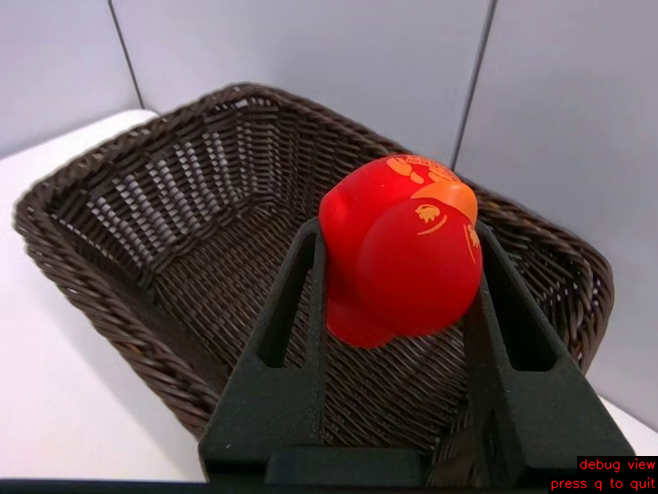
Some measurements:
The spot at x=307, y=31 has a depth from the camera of 11.8 in.
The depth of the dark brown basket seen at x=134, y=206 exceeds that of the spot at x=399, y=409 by 1.7 in.
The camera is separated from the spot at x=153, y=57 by 18.2 in.
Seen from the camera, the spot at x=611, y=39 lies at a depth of 7.1 in.
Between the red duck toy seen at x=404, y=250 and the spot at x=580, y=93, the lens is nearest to the red duck toy seen at x=404, y=250.
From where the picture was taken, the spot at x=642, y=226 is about 8.3 in away.
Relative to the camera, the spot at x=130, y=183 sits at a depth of 12.1 in.
